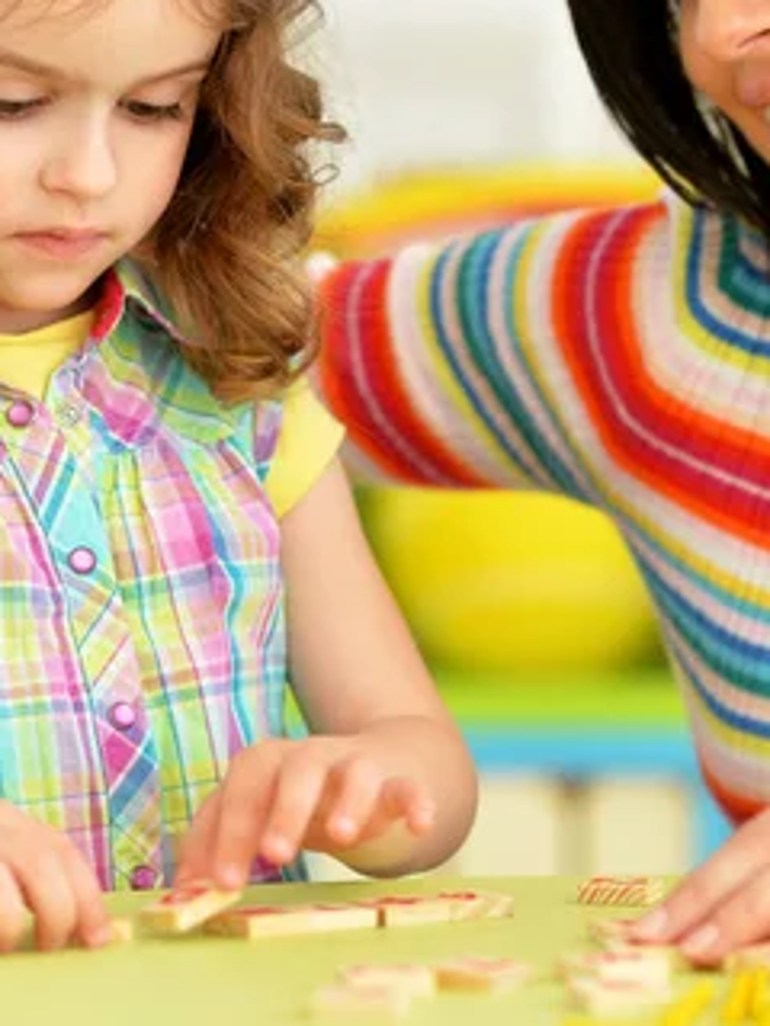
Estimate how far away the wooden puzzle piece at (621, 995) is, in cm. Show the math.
Edges: (569, 990), (672, 998)
Physical size ≈ 3.0 cm
Apparent size = √((672 − 569)² + (998 − 990)²) = 103 px
Focal length ≈ 5470 px
Distance from the camera = focal length × physical size / apparent size = 5470 × 3.0 / 103 = 159.3 cm
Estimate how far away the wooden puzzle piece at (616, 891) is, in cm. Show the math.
Edges: (576, 891), (667, 891)
Physical size ≈ 2.9 cm
Apparent size = 667 − 576 = 91 px
Distance from the camera = focal length × physical size / apparent size = 5470 × 2.9 / 91 = 174.3 cm
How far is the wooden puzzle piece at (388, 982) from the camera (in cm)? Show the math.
Edges: (339, 978), (437, 986)
Physical size ≈ 2.9 cm
Apparent size = √((437 − 339)² + (986 − 978)²) = 98 px
Distance from the camera = focal length × physical size / apparent size = 5470 × 2.9 / 98 = 161.9 cm
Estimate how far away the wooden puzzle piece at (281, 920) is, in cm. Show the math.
Edges: (208, 924), (378, 918)
Physical size ≈ 5.3 cm
Apparent size = √((378 − 208)² + (924 − 918)²) = 170 px
Distance from the camera = focal length × physical size / apparent size = 5470 × 5.3 / 170 = 170.5 cm
